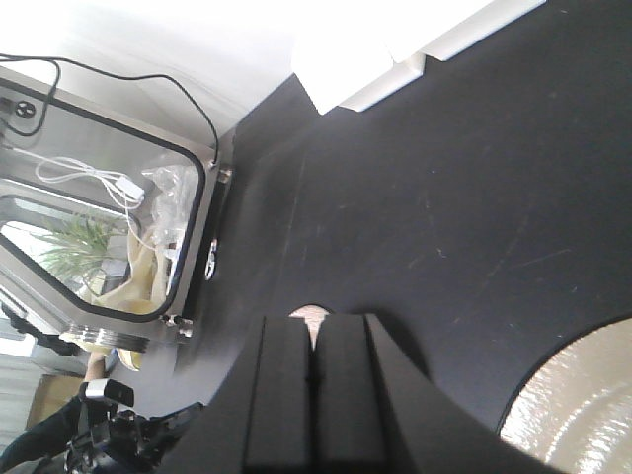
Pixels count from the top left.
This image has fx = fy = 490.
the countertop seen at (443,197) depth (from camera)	0.48 meters
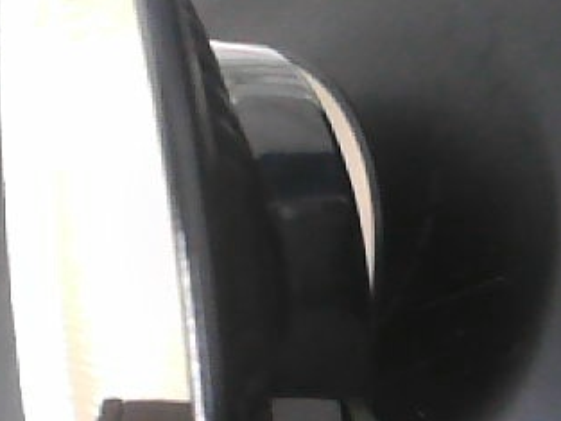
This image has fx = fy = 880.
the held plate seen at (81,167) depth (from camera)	0.26 meters
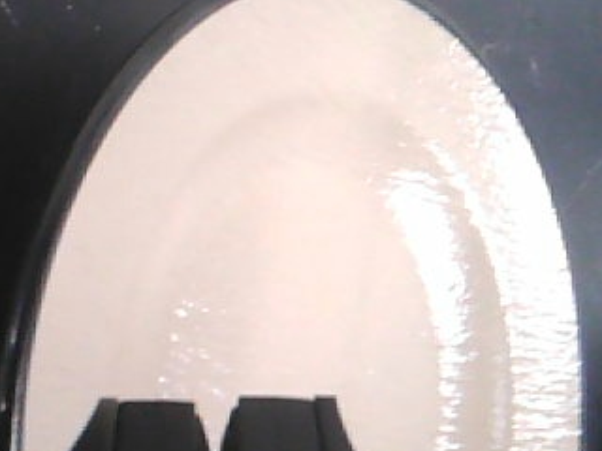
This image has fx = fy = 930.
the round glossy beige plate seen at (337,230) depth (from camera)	0.27 meters
